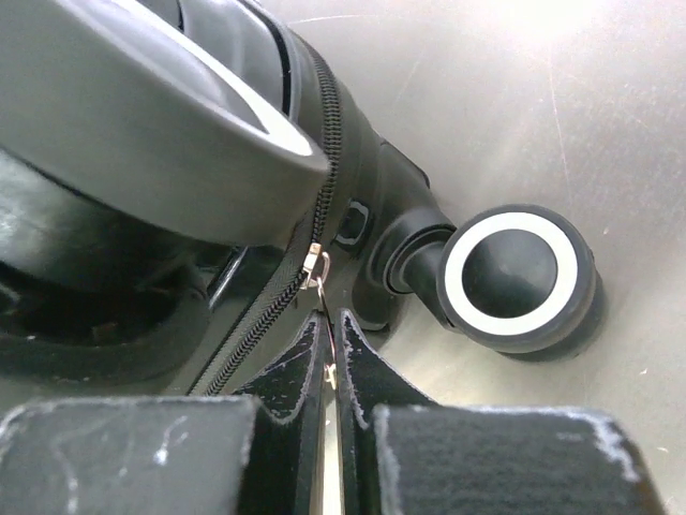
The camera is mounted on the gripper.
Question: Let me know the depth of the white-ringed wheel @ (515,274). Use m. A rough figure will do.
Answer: 0.16 meters

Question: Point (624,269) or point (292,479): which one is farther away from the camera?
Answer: point (624,269)

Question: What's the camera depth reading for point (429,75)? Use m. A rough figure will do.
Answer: 0.26 meters

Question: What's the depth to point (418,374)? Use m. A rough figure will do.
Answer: 0.21 meters

